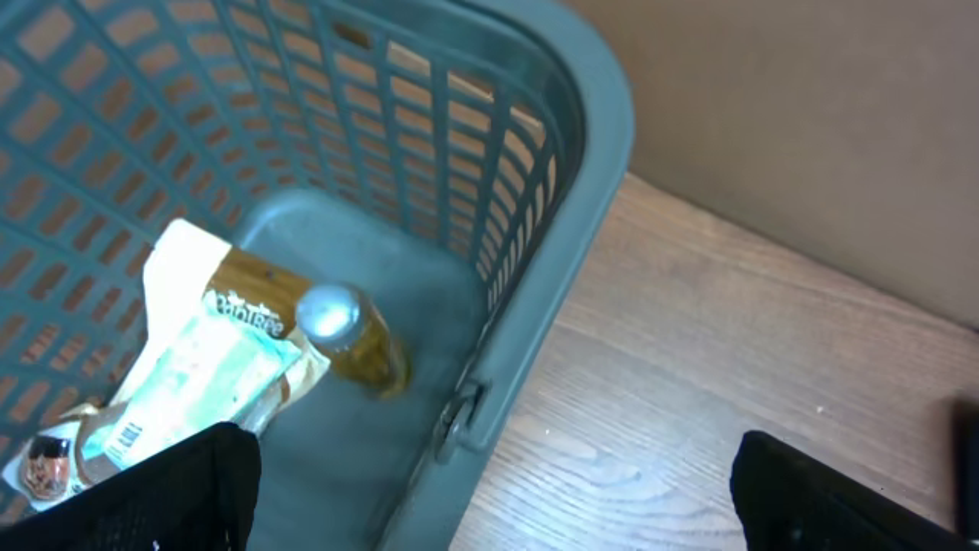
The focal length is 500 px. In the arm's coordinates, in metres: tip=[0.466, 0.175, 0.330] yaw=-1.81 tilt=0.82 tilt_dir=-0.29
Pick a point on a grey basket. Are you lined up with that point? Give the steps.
Grey basket: at (595, 138)
Where the gripper would land, going straight down: (476, 456)
Error right in the picture ~ 0.041 m
Error up in the picture ~ 0.110 m
Picture right, in the arm's axes = (cos(yaw), sin(yaw)) = (cos(-1.81), sin(-1.81)) = (-0.237, -0.972)
Picture up, in the arm's axes = (-sin(yaw), cos(yaw)) = (0.972, -0.237)
Move = error right * picture right + error up * picture up = 0.041 * (-0.237, -0.972) + 0.110 * (0.972, -0.237) = (0.097, -0.066) m
Target = tip + move = (0.466, 0.175) + (0.097, -0.066) = (0.563, 0.109) m
Length of the move = sqrt(0.097**2 + (-0.066)**2) = 0.117 m
Lined up (within 0.02 m)? 0.117 >= 0.02, so no
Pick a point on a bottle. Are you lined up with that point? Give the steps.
Bottle: at (351, 332)
Where the gripper would land, going straight down: (476, 456)
Error right in the picture ~ -0.061 m
Error up in the picture ~ 0.058 m
Picture right, in the arm's axes = (cos(yaw), sin(yaw)) = (cos(-1.81), sin(-1.81)) = (-0.237, -0.972)
Picture up, in the arm's axes = (-sin(yaw), cos(yaw)) = (0.972, -0.237)
Move = error right * picture right + error up * picture up = -0.061 * (-0.237, -0.972) + 0.058 * (0.972, -0.237) = (0.071, 0.046) m
Target = tip + move = (0.466, 0.175) + (0.071, 0.046) = (0.537, 0.221) m
Length of the move = sqrt(0.071**2 + 0.046**2) = 0.085 m
Lined up (within 0.02 m)? 0.085 >= 0.02, so no
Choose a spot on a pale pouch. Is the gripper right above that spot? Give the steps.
Pale pouch: at (193, 375)
Where the gripper would land, going straight down: (476, 456)
Error right in the picture ~ -0.185 m
Error up in the picture ~ 0.051 m
Picture right, in the arm's axes = (cos(yaw), sin(yaw)) = (cos(-1.81), sin(-1.81)) = (-0.237, -0.972)
Picture up, in the arm's axes = (-sin(yaw), cos(yaw)) = (0.972, -0.237)
Move = error right * picture right + error up * picture up = -0.185 * (-0.237, -0.972) + 0.051 * (0.972, -0.237) = (0.093, 0.168) m
Target = tip + move = (0.466, 0.175) + (0.093, 0.168) = (0.559, 0.343) m
Length of the move = sqrt(0.093**2 + 0.168**2) = 0.192 m
Lined up (within 0.02 m)? 0.192 >= 0.02, so no
